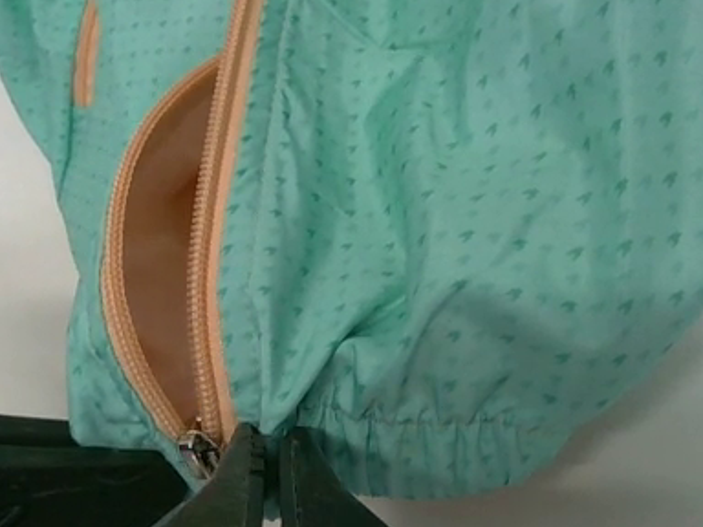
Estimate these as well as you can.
Question: Work out how far point (x=663, y=487) is from the camera's viewpoint. Give it in centimetres. No need to be exact. Return JSON.
Answer: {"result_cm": 16}

Question: Work out how far point (x=583, y=379) is from the camera's viewpoint. Give it in centimetres. No need to be exact. Return JSON.
Answer: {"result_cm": 14}

Question: Depth to point (x=636, y=463), please. Give it in centimetres. No need to be exact. Return JSON.
Answer: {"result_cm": 16}

Question: From the camera, how far is point (x=226, y=498) (centimetres)? No need to be exact. Return JSON.
Answer: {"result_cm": 10}

Question: When you look at this photo, can you tell me which of the two, point (x=398, y=515) or point (x=674, y=458), is positioned farther away from the camera that took it? Return JSON.
Answer: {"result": "point (x=398, y=515)"}

